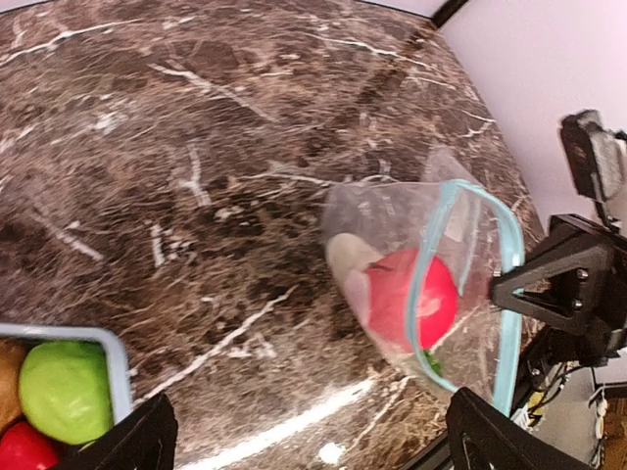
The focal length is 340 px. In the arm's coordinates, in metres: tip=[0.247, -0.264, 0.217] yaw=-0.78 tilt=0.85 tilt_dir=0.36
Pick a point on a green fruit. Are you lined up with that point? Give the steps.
Green fruit: pixel (64, 382)
Spot straight below the gripper: (211, 369)
Offset right in the image ≈ -0.110 m
Offset up in the image ≈ -0.013 m
Image right, in the arm's axes = (cos(yaw), sin(yaw)) = (cos(-0.78), sin(-0.78)) = (0.711, -0.703)
Image up, in the arm's axes = (-sin(yaw), cos(yaw)) = (0.703, 0.711)
Move = offset right × image right + offset up × image up = -0.110 × (0.711, -0.703) + (-0.013) × (0.703, 0.711) = (-0.087, 0.068) m
Goal = tip + move = (0.247, -0.264) + (-0.087, 0.068) = (0.160, -0.196) m
Length of the move = √((-0.087)² + 0.068²) = 0.110 m
Lined up (within 0.02 m)? 0.110 ≥ 0.02, so no
